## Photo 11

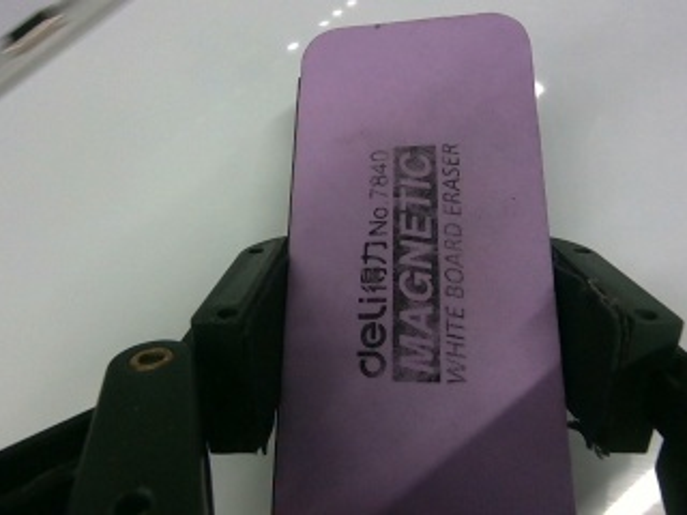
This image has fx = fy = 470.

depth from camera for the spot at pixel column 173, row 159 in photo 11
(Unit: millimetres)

140

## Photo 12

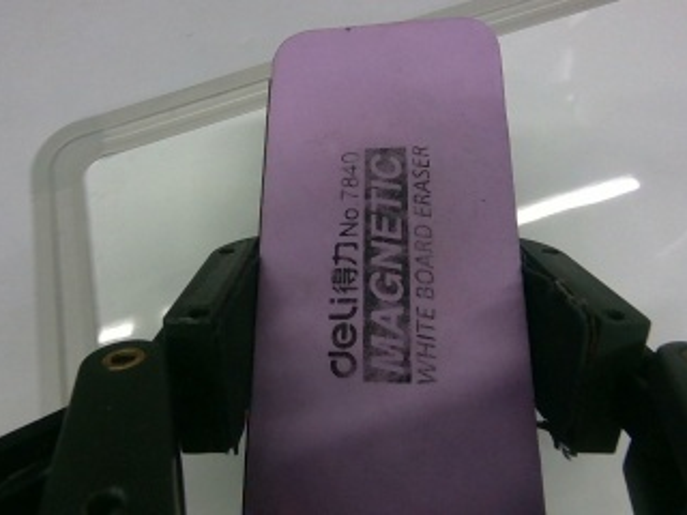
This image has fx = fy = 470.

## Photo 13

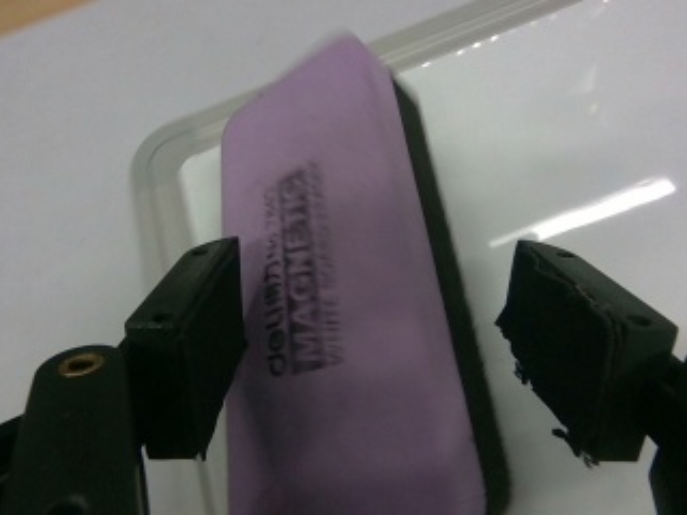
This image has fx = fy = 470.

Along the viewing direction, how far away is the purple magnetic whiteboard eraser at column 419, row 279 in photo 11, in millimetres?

80

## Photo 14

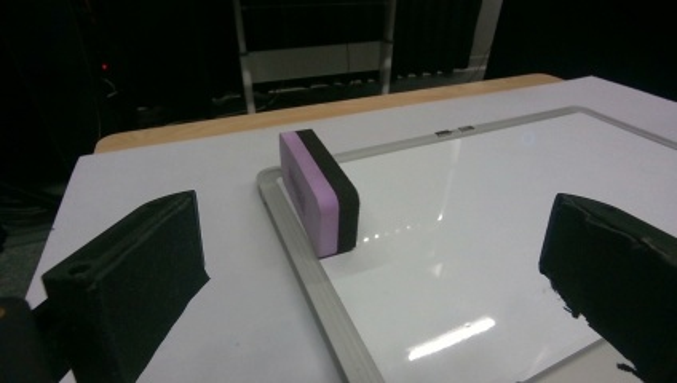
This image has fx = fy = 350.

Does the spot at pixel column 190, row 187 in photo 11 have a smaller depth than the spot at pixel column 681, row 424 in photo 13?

no

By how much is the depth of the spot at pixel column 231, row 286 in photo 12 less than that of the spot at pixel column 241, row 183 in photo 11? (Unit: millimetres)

59

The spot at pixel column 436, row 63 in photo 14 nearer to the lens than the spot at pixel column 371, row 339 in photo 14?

no

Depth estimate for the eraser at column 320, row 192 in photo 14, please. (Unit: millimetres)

219

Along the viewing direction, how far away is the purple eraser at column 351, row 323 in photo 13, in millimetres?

94

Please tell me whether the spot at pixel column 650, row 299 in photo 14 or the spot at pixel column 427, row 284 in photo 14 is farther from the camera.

spot at pixel column 427, row 284 in photo 14

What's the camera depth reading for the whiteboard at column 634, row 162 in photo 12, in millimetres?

138

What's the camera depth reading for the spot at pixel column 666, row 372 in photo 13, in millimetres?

69

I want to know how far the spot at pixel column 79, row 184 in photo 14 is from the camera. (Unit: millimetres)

329

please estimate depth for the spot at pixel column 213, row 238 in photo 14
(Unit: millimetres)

267

